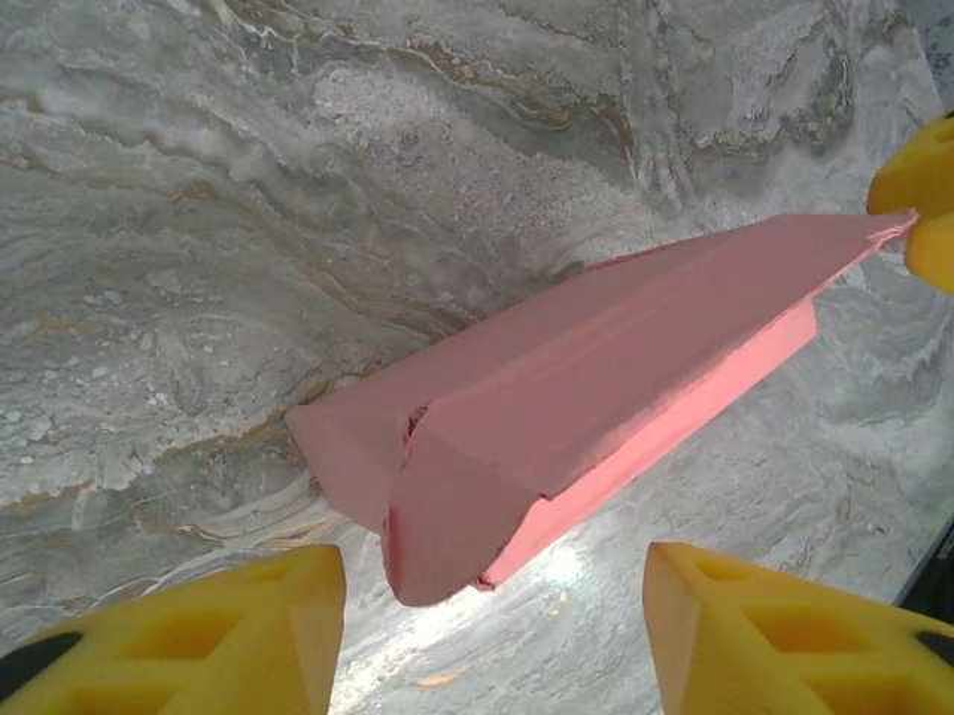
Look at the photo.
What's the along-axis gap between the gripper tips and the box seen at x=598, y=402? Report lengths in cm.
The along-axis distance from the fingertips to the box seen at x=598, y=402 works out to 3.3 cm.
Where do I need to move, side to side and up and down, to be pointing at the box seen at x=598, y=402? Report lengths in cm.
Aiming the tool tip at the box seen at x=598, y=402 without moving forward requires 2.1 cm to the right and 1.3 cm up.
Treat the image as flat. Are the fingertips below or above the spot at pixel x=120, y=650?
In the image, the fingertips are above the spot at pixel x=120, y=650.
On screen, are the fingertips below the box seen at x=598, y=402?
Yes.
